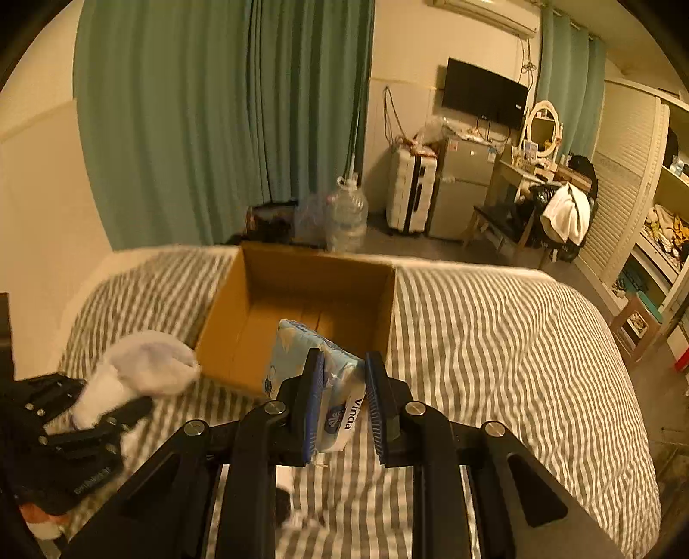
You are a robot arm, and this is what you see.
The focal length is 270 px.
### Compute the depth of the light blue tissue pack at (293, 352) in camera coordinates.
14.2 cm.

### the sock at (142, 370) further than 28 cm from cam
Nope.

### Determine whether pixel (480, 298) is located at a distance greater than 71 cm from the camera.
Nope.

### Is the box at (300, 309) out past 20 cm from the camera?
Yep.

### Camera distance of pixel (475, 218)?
144.6 cm.

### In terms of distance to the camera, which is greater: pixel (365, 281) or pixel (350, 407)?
Pixel (365, 281).

